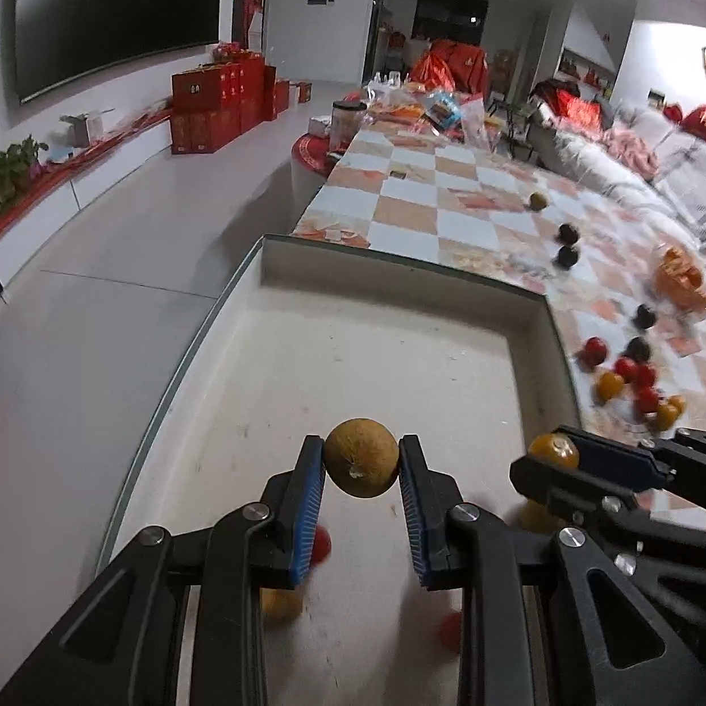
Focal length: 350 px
What does the tan round fruit seen at (360, 448) measure across? Tell me briefly.
Answer:
Around 0.9 inches, I'd say.
Now find how far the tan round fruit seen at (360, 448) is from the shallow white tray seen at (319, 335). Tell me briefly.
Answer:
Around 4.9 inches, point to point.
Say the depth of the red tomato seen at (625, 365). Tell me briefly.
Answer:
Roughly 8.7 inches.
Give me the range from the camera to the tan round fruit seen at (360, 448). Answer in a sentence.
Answer:
Its depth is about 4.1 inches.
